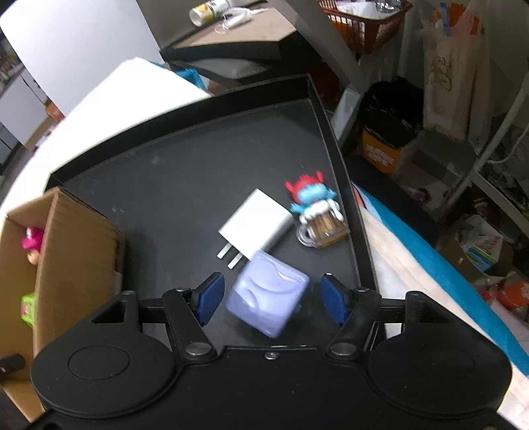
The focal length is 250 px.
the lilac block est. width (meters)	0.039
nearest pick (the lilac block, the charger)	lilac block
